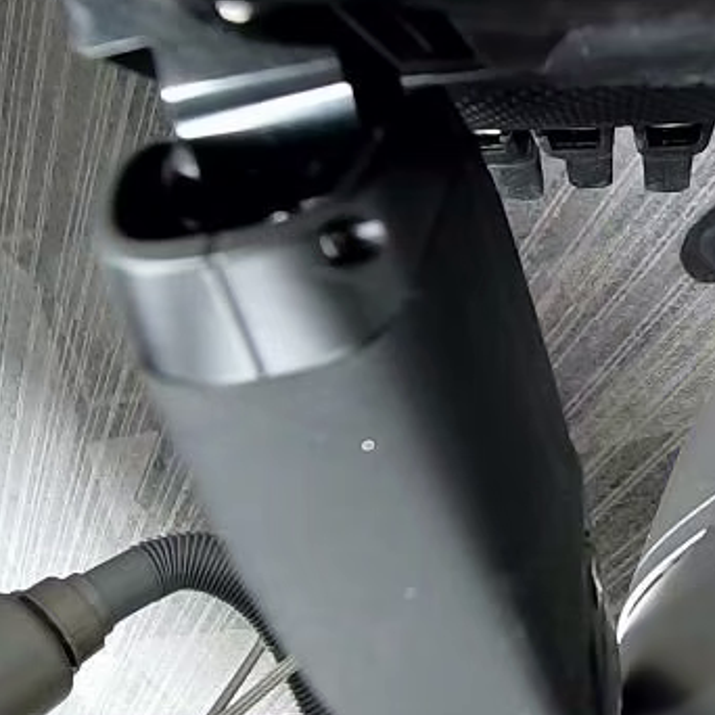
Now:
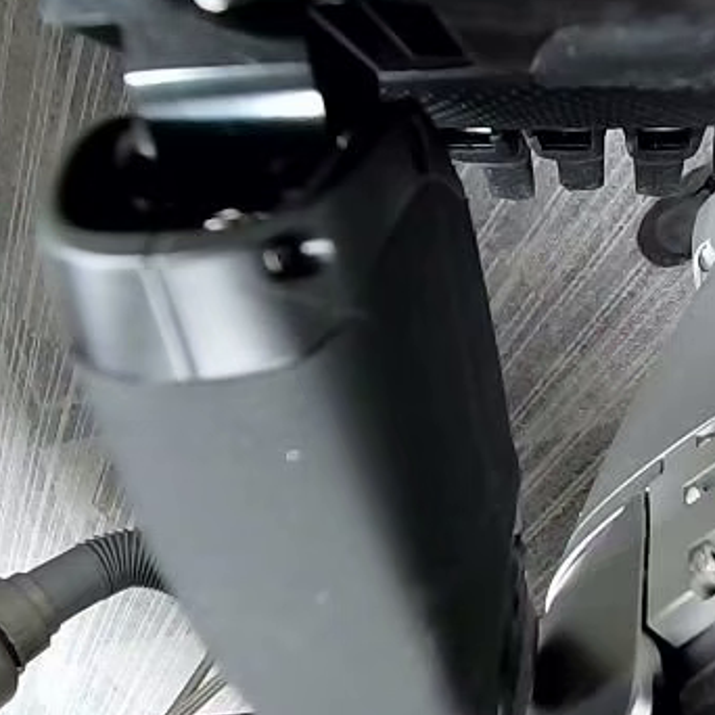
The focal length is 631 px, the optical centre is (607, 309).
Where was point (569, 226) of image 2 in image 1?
[611, 241]
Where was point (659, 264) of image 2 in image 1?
[702, 280]
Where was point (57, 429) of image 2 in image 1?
[104, 426]
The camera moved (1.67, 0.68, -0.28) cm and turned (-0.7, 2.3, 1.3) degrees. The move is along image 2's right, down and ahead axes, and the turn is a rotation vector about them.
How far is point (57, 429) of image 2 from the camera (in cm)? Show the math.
In image 1: (104, 426)
Lens distortion: small
With the camera's turn undone = (104, 426) rotated by (0.7, -2.3, -1.3) degrees = (65, 434)
Parallax in x = 65 - 57 = 8 px, too small to triangulate
Estimated depth: about 100.3 cm
